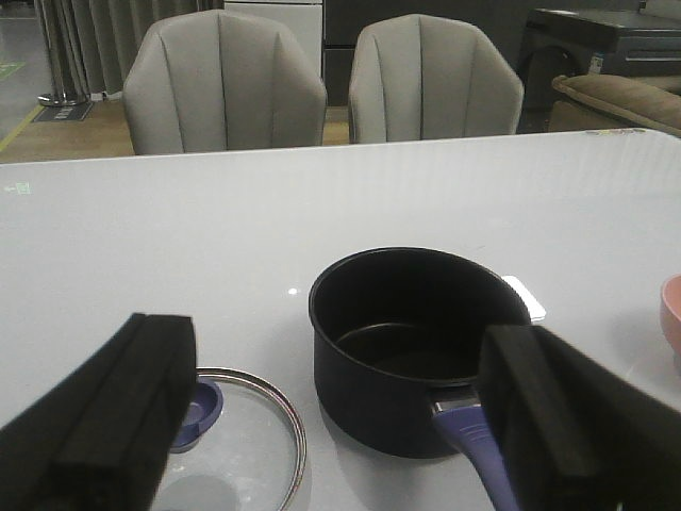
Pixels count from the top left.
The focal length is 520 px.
Which is nearer in depth, pixel (28, 400) or pixel (295, 177)? Answer in a sentence.
=> It's pixel (28, 400).
Estimate how far from the lens pixel (413, 487) is. Tell me briefly.
=> About 371 millimeters.
From where the camera stands, is pixel (633, 470) or pixel (620, 312) closer? Answer in a sentence.
=> Pixel (633, 470) is closest.
Where along the depth axis is pixel (448, 276), counting from the camera? Answer in a sentence.
=> It's 465 millimeters away.
What is the direct line distance between pixel (448, 276) and pixel (620, 312)? Tell me briefly.
=> 217 millimeters or so.
If I'm looking through this camera, how far away is pixel (550, 88)? Answer in a sentence.
=> It's roughly 1889 millimeters from the lens.
